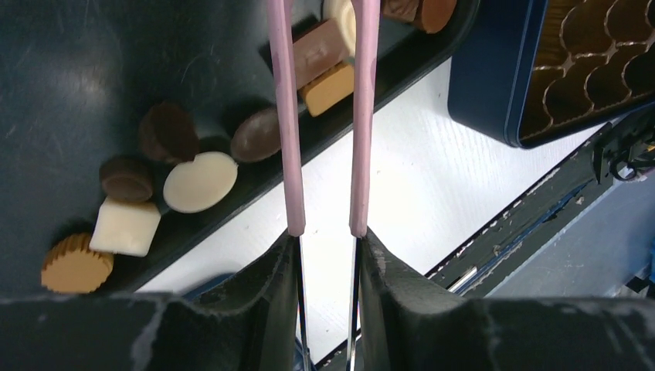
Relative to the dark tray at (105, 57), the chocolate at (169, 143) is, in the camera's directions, 26 mm to the right, 37 mm down and 6 mm forward.
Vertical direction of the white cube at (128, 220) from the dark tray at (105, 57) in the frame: down
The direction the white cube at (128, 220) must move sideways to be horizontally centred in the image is right.
